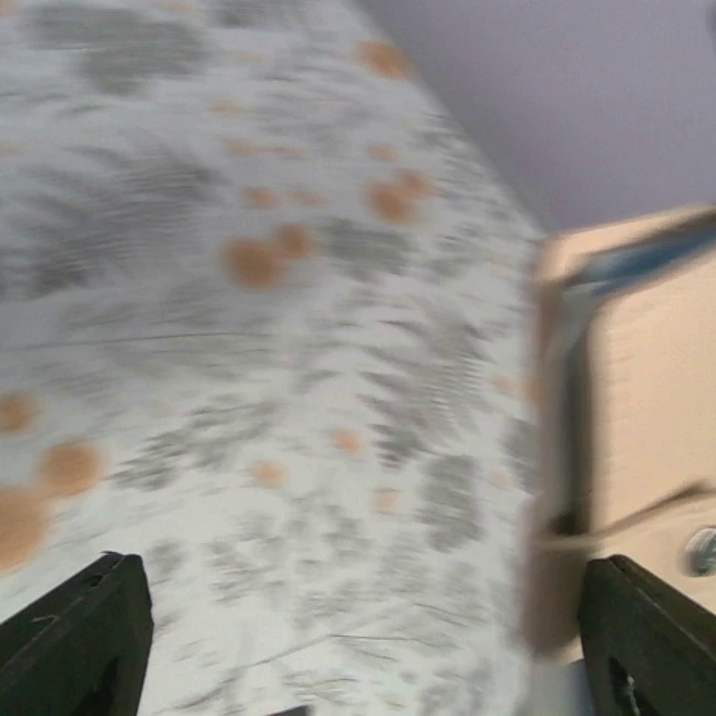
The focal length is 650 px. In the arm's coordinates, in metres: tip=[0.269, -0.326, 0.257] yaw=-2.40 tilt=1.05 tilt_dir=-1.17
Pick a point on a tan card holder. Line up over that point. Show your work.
Tan card holder: at (680, 291)
Going straight down, the gripper lands at: (89, 680)
Error right in the picture ≈ 0.029 m
Error up in the picture ≈ 0.038 m
Picture right, in the arm's axes = (cos(yaw), sin(yaw)) = (cos(-2.40), sin(-2.40)) = (-0.737, -0.675)
Picture up, in the arm's axes = (-sin(yaw), cos(yaw)) = (0.675, -0.737)
Move = error right × picture right + error up × picture up = 0.029 × (-0.737, -0.675) + 0.038 × (0.675, -0.737) = (0.004, -0.048) m
Target = tip + move = (0.269, -0.326) + (0.004, -0.048) = (0.273, -0.374) m
Length of the move = √(0.004² + (-0.048)²) = 0.048 m
Lined up already (within 0.02 m)? 0.048 ≥ 0.02, so no
